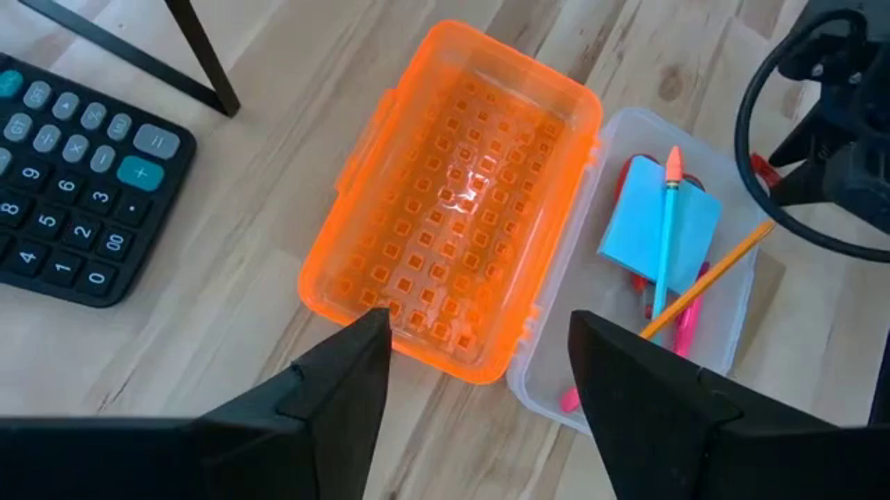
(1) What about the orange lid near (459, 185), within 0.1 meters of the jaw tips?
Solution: No
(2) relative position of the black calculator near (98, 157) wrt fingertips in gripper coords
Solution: 0.216 meters left, 0.019 meters up, 0.168 meters forward
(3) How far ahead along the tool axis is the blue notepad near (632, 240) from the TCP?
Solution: Approx. 0.198 meters
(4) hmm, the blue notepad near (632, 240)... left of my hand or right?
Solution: Right
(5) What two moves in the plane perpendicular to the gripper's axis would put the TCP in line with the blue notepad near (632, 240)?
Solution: 0.116 meters right, 0.042 meters down
